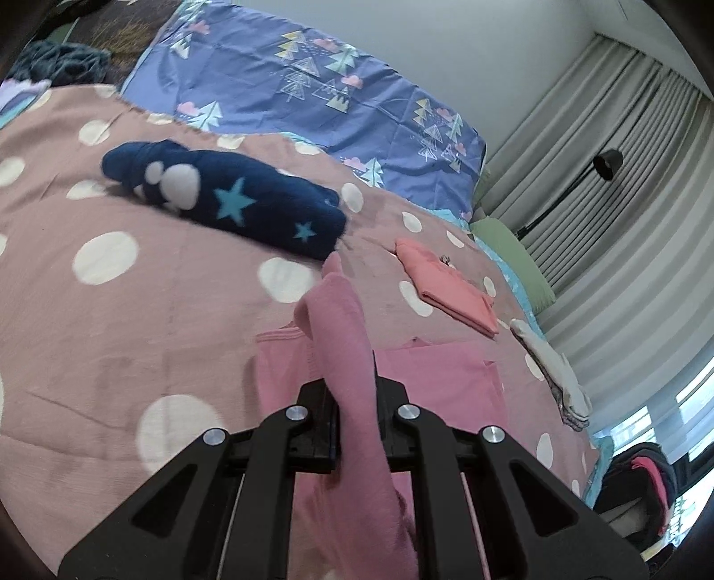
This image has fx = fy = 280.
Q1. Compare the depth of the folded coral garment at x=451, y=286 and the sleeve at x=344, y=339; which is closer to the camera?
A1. the sleeve

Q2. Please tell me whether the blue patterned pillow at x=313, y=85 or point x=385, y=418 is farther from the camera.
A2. the blue patterned pillow at x=313, y=85

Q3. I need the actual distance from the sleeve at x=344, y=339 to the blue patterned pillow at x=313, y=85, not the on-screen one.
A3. about 36.8 inches

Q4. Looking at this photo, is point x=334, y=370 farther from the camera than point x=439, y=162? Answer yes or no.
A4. no

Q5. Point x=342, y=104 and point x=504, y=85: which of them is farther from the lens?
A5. point x=504, y=85

